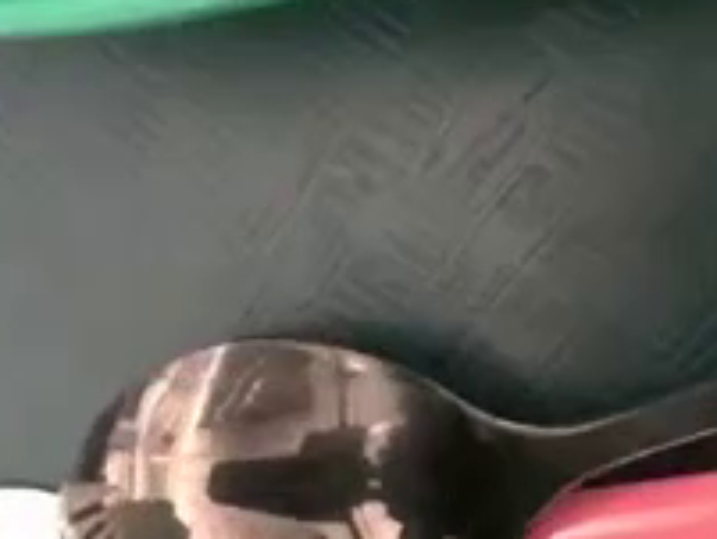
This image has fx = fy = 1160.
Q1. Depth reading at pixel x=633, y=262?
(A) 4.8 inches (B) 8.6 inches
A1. A

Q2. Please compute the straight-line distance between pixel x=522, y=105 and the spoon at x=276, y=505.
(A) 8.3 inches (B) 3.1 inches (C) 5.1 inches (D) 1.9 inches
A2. D

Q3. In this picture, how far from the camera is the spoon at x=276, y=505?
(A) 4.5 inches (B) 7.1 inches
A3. A

